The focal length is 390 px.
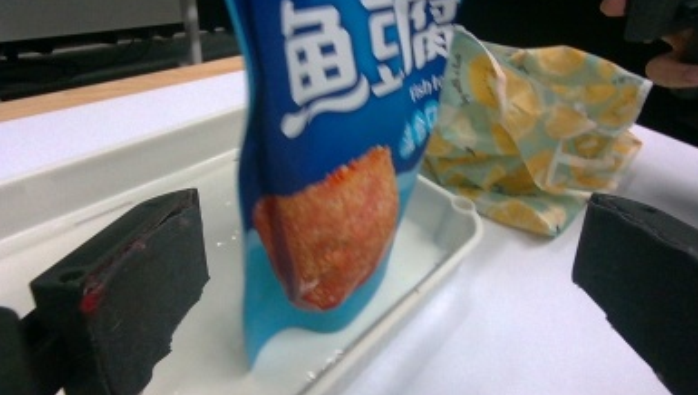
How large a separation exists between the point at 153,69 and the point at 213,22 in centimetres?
63.4

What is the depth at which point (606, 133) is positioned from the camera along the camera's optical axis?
339mm

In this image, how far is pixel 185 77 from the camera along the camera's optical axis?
1.550ft

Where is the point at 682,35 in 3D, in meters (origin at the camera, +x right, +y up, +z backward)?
(0.223, 0.109, -0.258)

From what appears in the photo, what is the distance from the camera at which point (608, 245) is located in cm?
8.0

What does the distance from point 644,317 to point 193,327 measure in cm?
19.7

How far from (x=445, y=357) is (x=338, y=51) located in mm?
167

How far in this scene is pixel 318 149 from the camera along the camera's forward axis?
0.14 meters

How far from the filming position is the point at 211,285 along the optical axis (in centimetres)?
22.8

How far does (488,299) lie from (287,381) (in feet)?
0.43

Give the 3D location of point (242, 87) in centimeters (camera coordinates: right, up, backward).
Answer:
(-11.7, 12.0, -43.1)

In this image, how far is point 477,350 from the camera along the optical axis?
218 millimetres

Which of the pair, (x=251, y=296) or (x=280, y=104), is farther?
(x=251, y=296)

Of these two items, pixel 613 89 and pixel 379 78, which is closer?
pixel 379 78

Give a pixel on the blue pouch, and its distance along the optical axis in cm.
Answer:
(332, 156), 14.3 cm

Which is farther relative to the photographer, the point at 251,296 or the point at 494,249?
the point at 494,249

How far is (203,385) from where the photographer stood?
185 mm

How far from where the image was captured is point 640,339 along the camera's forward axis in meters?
0.07
